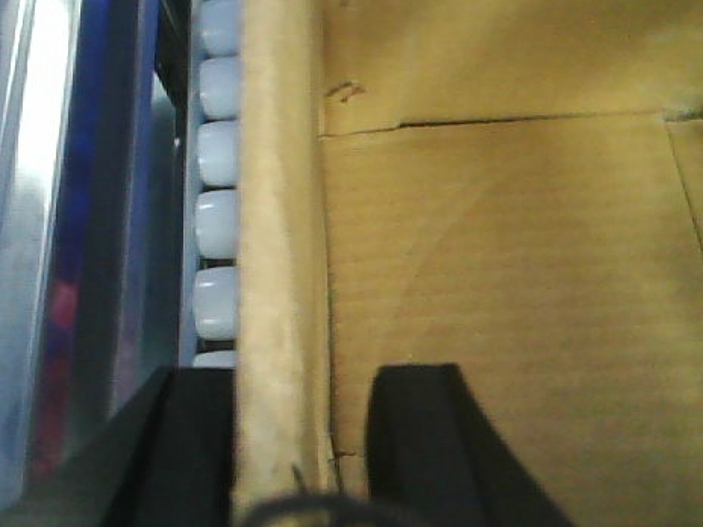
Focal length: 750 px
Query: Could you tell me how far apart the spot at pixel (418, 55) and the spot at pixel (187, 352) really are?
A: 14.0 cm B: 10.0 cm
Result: A
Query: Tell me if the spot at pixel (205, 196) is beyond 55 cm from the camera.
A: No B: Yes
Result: A
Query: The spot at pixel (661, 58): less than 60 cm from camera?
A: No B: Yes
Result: B
